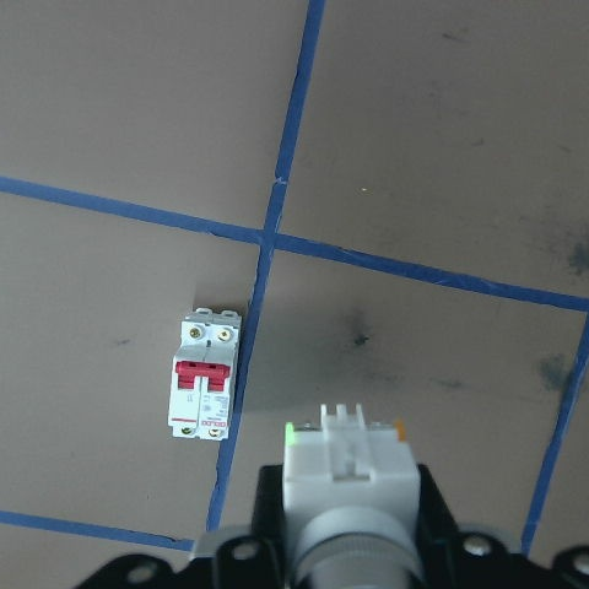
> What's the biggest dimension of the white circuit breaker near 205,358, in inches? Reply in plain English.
From one end to the other, the white circuit breaker near 205,358 is roughly 3.3 in.
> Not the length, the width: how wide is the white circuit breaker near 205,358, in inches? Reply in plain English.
Width-wise, the white circuit breaker near 205,358 comes in at 1.4 in.
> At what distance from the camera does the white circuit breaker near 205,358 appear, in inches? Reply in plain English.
The z-distance from the camera to the white circuit breaker near 205,358 is 13.3 in.
